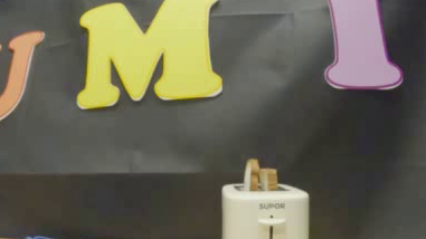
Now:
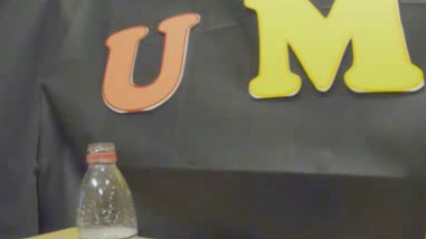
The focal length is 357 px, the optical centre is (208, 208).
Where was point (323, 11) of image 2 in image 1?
[143, 28]
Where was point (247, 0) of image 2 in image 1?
[82, 19]
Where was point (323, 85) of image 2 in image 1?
[137, 95]
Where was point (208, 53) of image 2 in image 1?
[48, 68]
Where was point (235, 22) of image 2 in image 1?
[71, 39]
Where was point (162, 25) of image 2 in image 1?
[13, 42]
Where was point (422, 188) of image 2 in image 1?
[220, 181]
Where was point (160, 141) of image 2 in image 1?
[4, 150]
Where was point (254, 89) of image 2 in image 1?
[81, 101]
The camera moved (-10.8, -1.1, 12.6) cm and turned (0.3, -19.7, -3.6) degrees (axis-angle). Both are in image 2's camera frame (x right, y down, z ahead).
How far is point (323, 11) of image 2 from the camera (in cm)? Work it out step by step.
Match in image 1: (143, 28)
Lens distortion: too large to triangulate
Depth by eye ≈ 62.2 cm
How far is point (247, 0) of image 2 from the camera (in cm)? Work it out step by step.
Match in image 1: (82, 19)
Lens distortion: too large to triangulate
Depth by eye ≈ 71.9 cm
